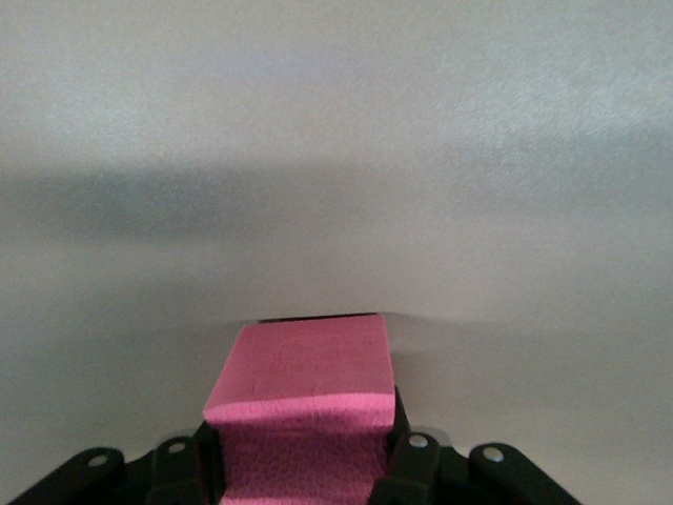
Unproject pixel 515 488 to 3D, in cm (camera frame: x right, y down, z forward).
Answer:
(4.1, 5.4, 9.3)

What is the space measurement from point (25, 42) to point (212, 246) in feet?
0.356

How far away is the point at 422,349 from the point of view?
0.178m

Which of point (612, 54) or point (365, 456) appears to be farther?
point (612, 54)

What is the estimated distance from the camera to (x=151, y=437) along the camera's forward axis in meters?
0.201

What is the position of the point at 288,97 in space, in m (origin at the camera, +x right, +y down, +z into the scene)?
(-0.020, -0.061, 0.158)

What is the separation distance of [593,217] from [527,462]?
0.103m

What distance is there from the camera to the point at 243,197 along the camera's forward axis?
16.9 cm

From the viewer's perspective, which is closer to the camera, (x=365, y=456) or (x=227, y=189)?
(x=365, y=456)

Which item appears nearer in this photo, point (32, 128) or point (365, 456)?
point (365, 456)

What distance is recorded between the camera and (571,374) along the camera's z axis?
17.5 cm

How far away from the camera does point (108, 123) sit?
16.6cm

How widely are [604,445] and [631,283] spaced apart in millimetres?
77

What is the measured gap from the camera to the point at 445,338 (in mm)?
176

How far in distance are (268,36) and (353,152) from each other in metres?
0.054

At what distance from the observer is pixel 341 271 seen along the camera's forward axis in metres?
0.173

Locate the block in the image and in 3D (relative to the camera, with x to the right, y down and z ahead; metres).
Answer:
(306, 406), at (-0.009, 0.043, 0.116)

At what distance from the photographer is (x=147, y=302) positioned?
7.24 inches
